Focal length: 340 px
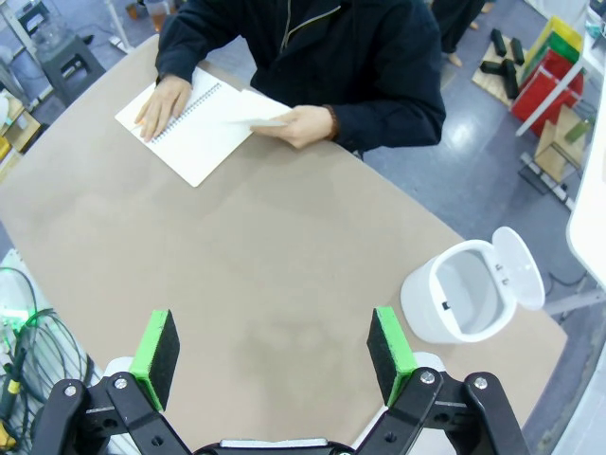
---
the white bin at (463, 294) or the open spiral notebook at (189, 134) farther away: open spiral notebook
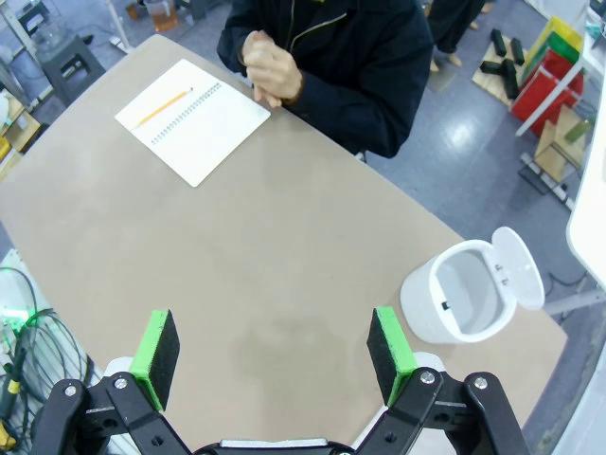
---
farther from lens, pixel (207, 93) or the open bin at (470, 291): pixel (207, 93)
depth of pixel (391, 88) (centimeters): 59.5
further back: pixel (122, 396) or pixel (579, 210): pixel (579, 210)
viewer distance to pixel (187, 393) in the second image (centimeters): 49.7
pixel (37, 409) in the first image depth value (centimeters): 56.6
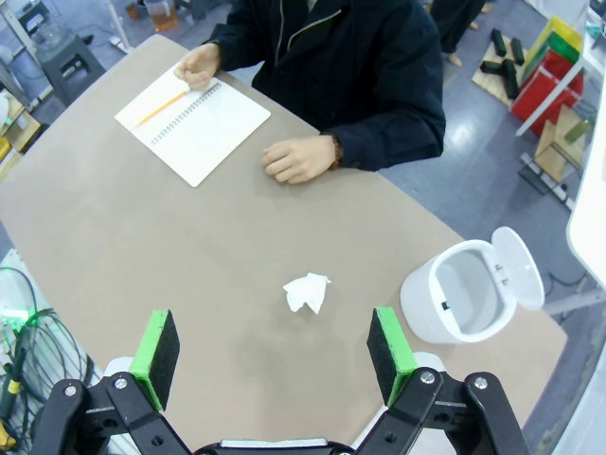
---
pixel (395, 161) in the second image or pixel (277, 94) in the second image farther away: pixel (395, 161) in the second image
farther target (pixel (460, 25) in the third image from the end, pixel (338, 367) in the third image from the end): pixel (460, 25) in the third image from the end
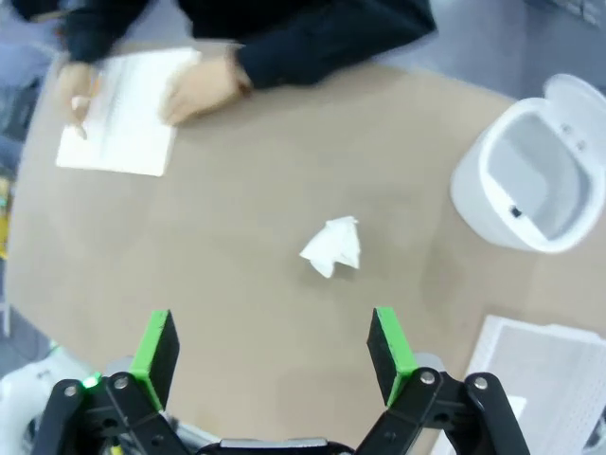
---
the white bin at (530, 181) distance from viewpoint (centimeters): 36.4
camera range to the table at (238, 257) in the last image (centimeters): 45.7
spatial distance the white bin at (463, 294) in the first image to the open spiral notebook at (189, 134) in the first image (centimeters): 58.8
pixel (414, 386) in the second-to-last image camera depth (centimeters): 8.8
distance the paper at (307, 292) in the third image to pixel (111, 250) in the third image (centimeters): 36.1
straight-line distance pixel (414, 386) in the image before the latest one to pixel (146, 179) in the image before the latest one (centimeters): 63.1
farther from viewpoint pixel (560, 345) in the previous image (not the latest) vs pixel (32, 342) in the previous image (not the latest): pixel (32, 342) in the previous image (not the latest)
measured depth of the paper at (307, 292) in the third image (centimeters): 55.2
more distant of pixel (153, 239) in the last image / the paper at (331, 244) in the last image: pixel (153, 239) in the last image
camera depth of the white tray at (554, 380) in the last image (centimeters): 35.9
